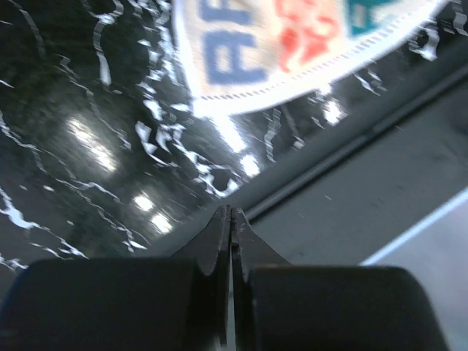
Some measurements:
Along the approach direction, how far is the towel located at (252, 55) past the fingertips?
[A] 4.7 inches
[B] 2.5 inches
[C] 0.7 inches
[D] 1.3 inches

A

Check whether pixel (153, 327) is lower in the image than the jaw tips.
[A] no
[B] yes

B

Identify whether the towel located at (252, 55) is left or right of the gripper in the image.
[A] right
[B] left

A

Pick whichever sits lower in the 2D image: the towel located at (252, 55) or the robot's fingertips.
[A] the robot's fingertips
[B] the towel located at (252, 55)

A

